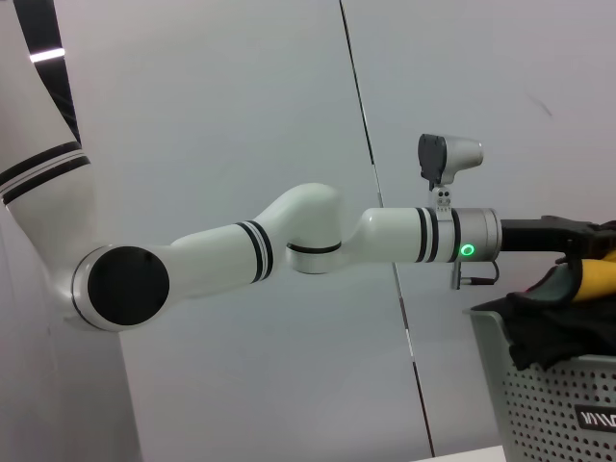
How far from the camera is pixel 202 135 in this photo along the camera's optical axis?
0.79 metres

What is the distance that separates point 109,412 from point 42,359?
0.916 feet

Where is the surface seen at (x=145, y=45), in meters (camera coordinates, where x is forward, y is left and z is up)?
(0.790, 0.227, 0.251)

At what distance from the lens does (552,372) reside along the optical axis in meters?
0.55

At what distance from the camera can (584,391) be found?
0.51 metres

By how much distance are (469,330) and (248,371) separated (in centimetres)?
29.8

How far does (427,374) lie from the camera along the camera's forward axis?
0.77 meters

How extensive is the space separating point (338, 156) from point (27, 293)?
151.5cm

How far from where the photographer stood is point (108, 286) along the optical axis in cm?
41.1

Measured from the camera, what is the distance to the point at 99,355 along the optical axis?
186.5 centimetres

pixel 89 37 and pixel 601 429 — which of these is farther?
pixel 89 37

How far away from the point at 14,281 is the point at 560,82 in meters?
1.76

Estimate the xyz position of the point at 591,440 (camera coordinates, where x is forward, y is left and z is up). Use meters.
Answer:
(0.511, -0.241, -0.181)

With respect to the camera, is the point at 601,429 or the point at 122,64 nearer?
the point at 601,429

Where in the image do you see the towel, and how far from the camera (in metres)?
(596, 275), 0.549 metres

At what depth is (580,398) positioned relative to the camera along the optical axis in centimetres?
51.7

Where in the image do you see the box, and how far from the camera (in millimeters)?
(552,395), 550 millimeters

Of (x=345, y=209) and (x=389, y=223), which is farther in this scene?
(x=345, y=209)

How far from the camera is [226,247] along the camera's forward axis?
466 mm
